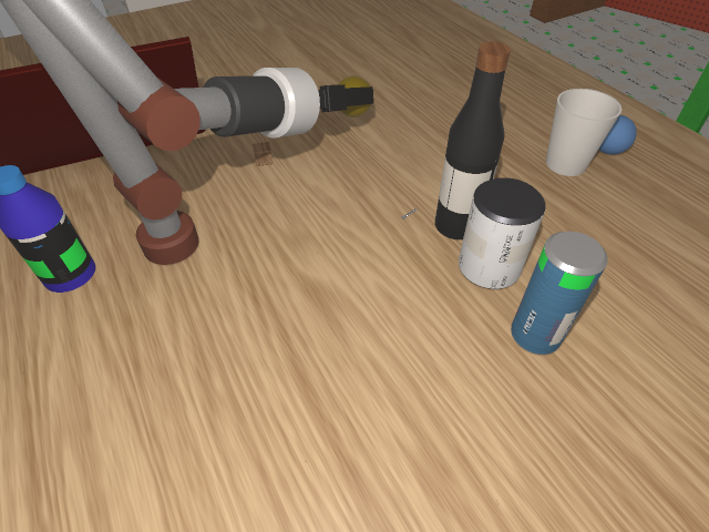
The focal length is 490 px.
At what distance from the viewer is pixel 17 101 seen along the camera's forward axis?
1.847 ft

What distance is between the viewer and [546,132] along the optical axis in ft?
2.553

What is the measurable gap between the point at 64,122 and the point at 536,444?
67.3cm

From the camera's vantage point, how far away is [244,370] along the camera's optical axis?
1.627 feet

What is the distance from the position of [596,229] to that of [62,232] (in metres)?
0.637

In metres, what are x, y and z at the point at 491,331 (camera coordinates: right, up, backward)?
(0.148, -0.071, -0.526)

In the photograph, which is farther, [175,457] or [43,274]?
[43,274]

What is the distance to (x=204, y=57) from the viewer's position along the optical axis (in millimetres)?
958

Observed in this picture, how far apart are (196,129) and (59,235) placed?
0.204 meters

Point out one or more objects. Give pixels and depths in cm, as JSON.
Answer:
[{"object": "cube", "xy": [263, 153], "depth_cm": 70.7}, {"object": "bottle", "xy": [473, 141], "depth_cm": 51.3}, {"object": "cup", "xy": [578, 132], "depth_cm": 64.3}]

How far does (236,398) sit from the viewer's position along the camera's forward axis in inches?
18.72

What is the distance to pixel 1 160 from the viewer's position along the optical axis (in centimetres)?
66.0

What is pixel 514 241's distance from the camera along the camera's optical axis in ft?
1.643

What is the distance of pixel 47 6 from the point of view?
360mm

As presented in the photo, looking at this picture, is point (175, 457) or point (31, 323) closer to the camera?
point (175, 457)

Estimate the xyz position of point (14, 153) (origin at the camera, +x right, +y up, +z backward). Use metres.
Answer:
(-0.459, 0.152, -0.656)

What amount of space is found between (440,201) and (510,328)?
176 mm

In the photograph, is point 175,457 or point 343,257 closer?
point 175,457
